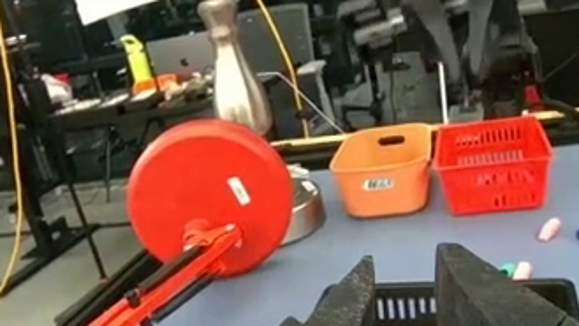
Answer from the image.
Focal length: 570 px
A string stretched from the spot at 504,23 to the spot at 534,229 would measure twenty centimetres.
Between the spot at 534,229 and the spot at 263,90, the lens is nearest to the spot at 534,229.
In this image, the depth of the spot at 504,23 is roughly forty centimetres.
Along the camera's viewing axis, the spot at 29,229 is three hundred fourteen centimetres out.
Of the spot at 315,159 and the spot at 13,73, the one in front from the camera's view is the spot at 315,159.
